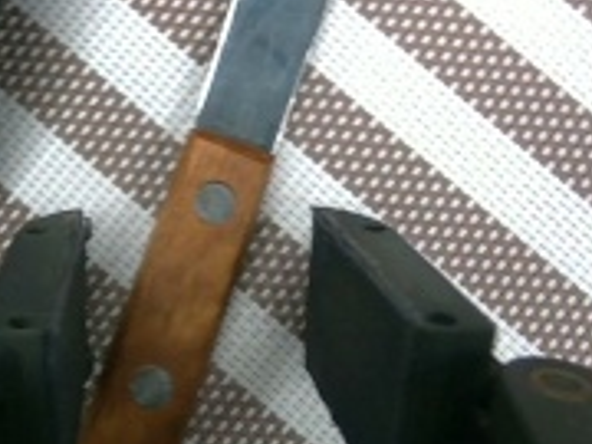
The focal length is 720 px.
d(the wooden handle at <166, 350>, point <386, 208>): 4.8 cm
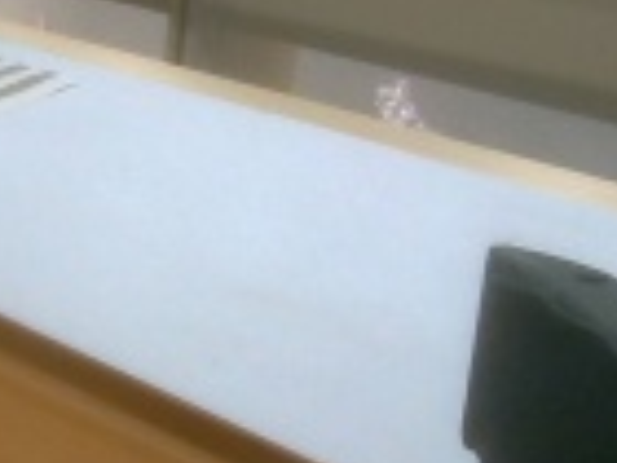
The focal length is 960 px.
d(point <121, 460>, point <253, 99>): 38.6 cm
